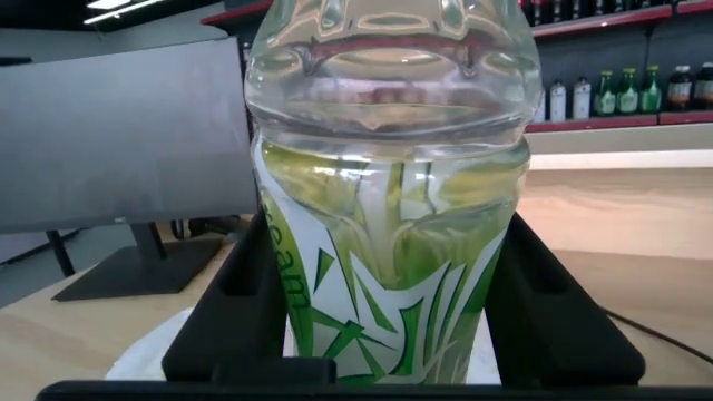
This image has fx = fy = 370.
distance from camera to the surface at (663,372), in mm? 328 millimetres
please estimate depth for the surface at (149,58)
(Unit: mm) 576 millimetres
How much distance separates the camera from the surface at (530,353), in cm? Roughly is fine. 7 centimetres
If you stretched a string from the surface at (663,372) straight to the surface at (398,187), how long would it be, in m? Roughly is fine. 0.41 metres
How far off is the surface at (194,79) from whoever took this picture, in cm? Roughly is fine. 57 centimetres
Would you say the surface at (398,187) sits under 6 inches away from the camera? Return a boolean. True
